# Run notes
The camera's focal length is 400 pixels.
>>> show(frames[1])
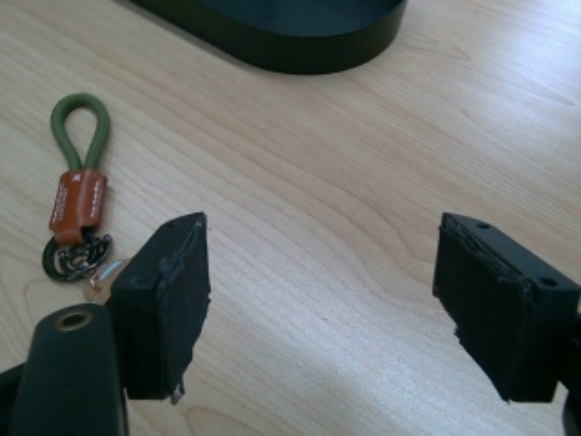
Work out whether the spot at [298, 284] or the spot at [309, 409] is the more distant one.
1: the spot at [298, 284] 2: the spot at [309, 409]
1
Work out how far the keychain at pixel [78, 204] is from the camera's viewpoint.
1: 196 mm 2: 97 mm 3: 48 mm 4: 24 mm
1
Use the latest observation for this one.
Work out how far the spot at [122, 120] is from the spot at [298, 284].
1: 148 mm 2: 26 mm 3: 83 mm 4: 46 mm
1
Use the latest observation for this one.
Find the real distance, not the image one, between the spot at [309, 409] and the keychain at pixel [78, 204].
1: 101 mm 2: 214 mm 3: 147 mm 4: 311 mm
3
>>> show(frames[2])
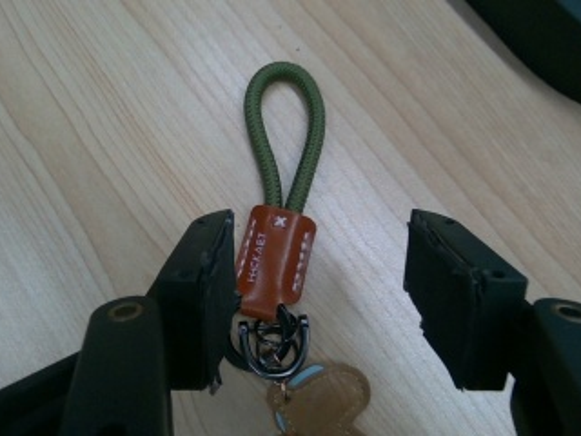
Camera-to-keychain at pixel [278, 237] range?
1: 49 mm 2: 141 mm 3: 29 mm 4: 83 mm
2
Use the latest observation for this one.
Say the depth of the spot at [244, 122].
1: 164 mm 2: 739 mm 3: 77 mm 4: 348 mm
1
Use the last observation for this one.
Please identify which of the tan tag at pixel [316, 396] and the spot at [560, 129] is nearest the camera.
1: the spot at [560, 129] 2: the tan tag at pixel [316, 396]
2
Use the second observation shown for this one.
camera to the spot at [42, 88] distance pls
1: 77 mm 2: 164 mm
2
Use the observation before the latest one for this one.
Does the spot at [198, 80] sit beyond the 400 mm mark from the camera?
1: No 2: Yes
1
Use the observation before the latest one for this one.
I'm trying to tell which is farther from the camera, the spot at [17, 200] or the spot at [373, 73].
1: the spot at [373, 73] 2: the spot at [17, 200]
1
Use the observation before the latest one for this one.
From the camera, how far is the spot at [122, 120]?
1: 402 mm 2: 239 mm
2
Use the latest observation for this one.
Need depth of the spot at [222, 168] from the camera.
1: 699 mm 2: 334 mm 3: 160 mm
3
